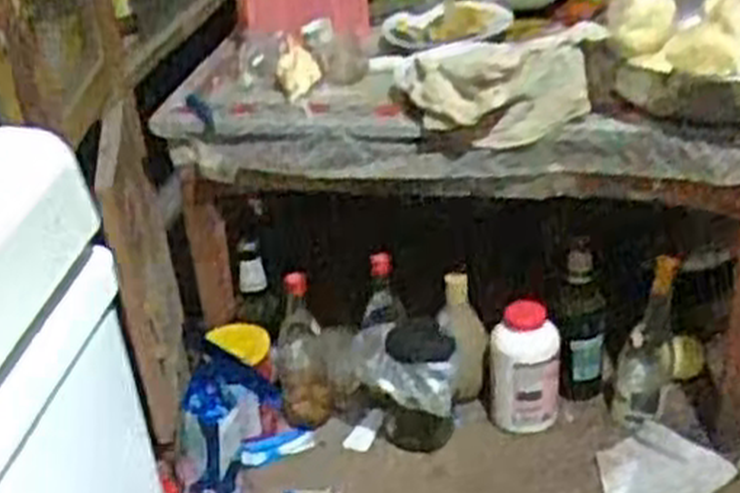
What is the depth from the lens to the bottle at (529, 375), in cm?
145.4
